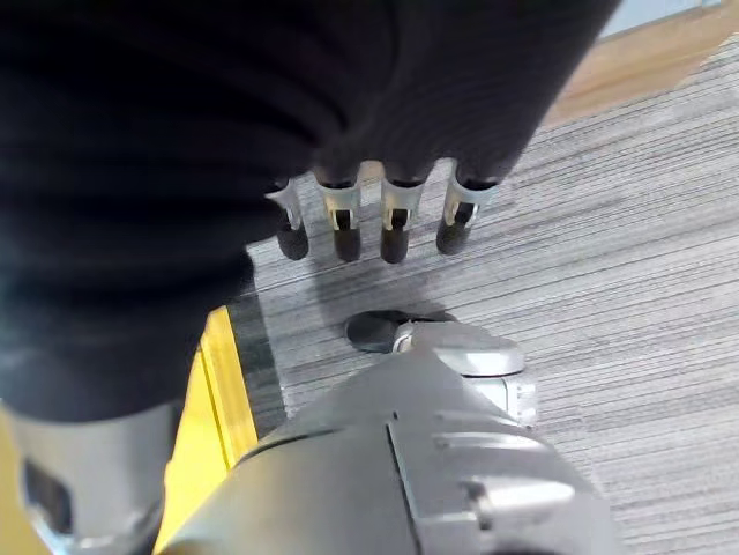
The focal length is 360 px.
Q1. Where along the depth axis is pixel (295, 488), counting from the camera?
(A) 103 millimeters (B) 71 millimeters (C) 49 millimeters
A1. A

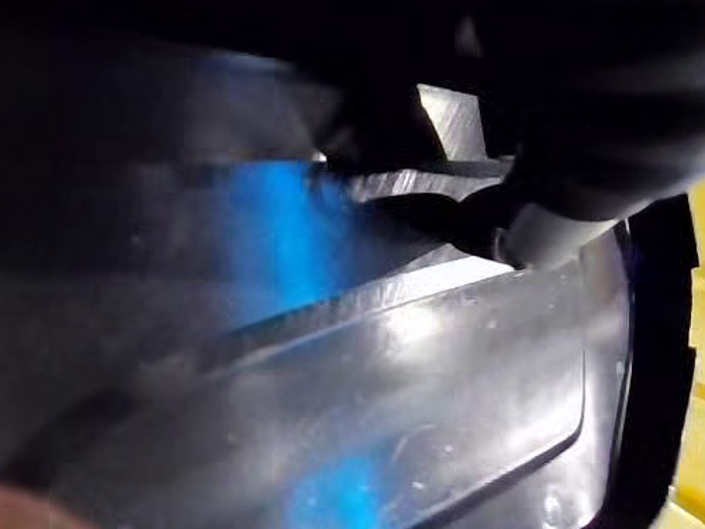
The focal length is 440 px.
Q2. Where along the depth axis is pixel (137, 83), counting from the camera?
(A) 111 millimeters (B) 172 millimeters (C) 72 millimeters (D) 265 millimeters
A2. C

